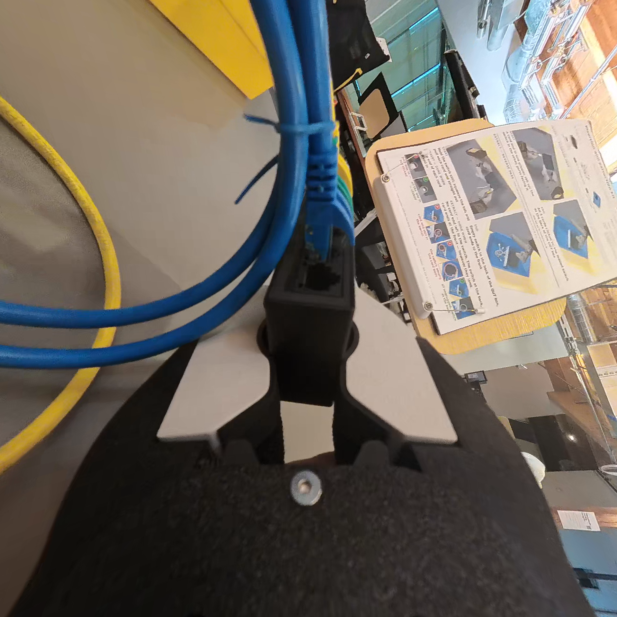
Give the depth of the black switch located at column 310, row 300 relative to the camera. 7.1 centimetres
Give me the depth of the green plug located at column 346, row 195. 8.5 centimetres
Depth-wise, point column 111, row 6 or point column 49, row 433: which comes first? point column 49, row 433
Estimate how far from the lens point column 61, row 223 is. 12.2 centimetres
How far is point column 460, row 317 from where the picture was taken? 36.7 centimetres
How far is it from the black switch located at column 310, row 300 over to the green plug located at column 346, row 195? 4.0 centimetres
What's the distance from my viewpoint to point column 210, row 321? 8.3 centimetres
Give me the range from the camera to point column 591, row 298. 421.6 centimetres
